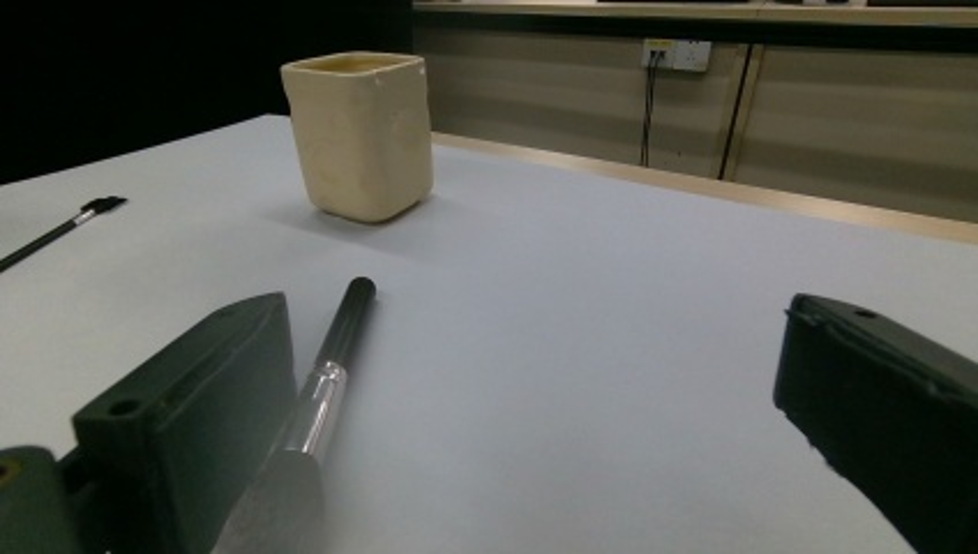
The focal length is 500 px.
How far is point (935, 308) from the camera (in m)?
0.272
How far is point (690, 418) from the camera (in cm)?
21.0
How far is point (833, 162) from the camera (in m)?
1.279
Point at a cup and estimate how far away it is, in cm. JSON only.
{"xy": [354, 91], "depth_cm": 31.8}
